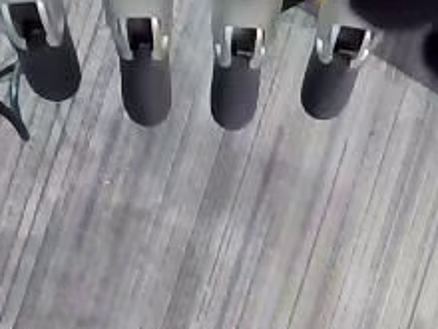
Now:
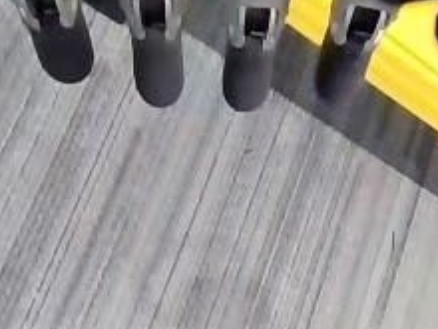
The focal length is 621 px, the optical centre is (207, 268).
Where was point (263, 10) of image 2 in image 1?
on the gripper
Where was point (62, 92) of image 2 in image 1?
hidden
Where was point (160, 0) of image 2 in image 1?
on the gripper
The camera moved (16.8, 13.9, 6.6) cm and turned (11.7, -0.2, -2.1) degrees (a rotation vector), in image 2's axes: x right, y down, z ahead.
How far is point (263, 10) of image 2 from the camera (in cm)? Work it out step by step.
In image 1: it moves with the camera, so can't triangulate
Estimated depth ≈ 13.5 cm
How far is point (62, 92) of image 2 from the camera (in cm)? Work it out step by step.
In image 1: hidden, so can't triangulate
Estimated depth ≈ 64.3 cm
